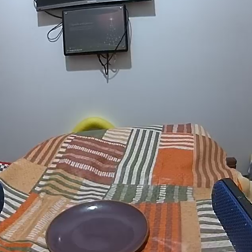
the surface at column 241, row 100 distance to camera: 1.51 m.
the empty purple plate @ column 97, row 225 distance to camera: 0.47 m.
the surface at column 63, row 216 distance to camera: 0.48 m.
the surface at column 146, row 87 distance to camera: 1.52 m.
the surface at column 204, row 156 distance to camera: 0.75 m.
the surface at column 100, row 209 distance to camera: 0.51 m.
